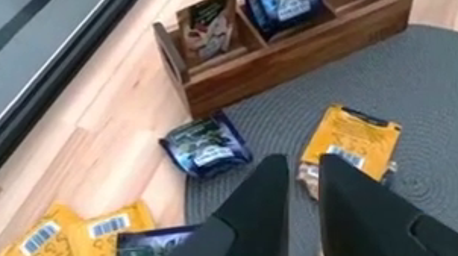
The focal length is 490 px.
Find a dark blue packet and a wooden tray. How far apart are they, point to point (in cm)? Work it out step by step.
Dark blue packet: at (203, 144), depth ~ 41.7 cm
Wooden tray: at (217, 84), depth ~ 43.2 cm
Difference across the image ~ 5.3 cm
Depth difference = 43.2 - 41.7 = 1.5 cm
Distance = sqrt(difference across the image**2 + depth difference**2) = sqrt(5.3**2 + 1.5**2) = 5.5 cm
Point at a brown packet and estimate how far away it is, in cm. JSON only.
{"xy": [207, 20], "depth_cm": 45.2}
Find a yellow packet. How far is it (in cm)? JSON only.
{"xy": [38, 255], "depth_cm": 37.0}
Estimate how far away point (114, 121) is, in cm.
45.8
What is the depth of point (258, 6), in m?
0.459
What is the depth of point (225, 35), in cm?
48.0
